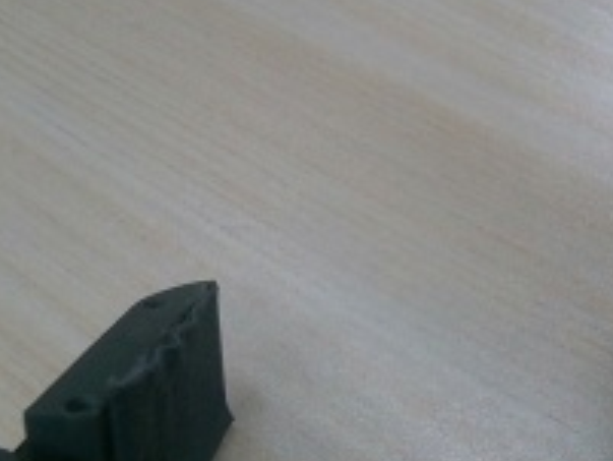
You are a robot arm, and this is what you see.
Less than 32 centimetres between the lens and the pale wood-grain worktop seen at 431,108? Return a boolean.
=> True
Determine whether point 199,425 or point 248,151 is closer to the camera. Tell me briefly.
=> Closer: point 199,425
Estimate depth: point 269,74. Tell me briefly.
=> Approximately 15.1 centimetres.
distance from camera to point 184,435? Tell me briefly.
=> Depth: 7.8 centimetres.
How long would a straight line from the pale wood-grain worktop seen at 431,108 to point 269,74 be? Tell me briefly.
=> About 3.7 centimetres apart.
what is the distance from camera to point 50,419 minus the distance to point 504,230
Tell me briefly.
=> Looks like -6.1 centimetres.
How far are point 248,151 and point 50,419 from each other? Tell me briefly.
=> They're about 8.5 centimetres apart.
